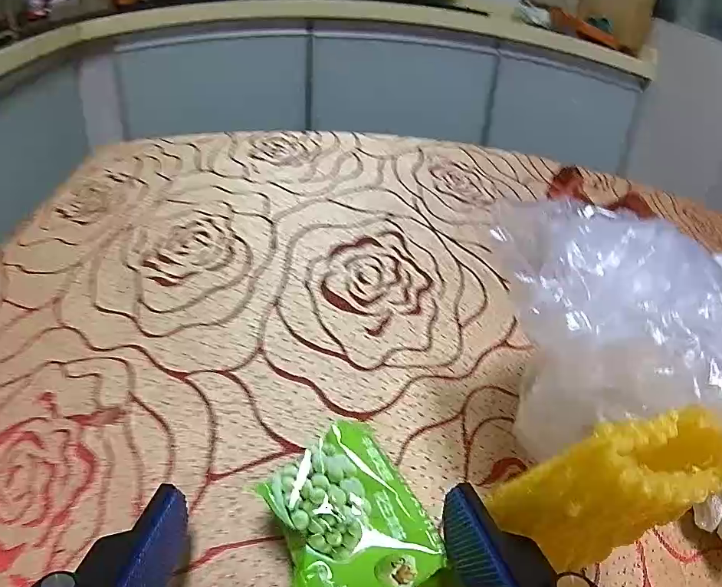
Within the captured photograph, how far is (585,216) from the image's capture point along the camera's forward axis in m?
0.10

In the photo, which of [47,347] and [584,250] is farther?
[47,347]

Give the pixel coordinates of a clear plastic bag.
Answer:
[619, 304]

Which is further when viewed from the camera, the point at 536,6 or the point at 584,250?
the point at 536,6

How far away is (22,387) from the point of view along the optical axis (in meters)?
0.15

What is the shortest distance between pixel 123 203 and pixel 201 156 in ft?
0.28

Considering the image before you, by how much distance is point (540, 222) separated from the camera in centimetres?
10.7

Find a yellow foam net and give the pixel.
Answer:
[619, 480]

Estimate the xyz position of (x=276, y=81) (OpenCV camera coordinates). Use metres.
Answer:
(-0.146, -0.401, 0.815)

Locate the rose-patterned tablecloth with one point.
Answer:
[190, 342]

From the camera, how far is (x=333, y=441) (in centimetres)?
12.4

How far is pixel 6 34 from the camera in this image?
66.8 centimetres

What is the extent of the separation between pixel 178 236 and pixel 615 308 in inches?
8.81

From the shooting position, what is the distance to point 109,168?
0.33 meters

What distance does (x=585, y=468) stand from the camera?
0.07 metres

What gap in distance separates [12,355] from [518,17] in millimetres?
1488

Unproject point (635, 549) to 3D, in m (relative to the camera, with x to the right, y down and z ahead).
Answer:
(0.098, 0.081, 0.125)

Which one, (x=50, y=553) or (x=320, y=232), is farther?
(x=320, y=232)

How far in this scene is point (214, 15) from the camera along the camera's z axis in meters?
0.72

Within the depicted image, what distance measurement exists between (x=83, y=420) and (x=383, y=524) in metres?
0.12
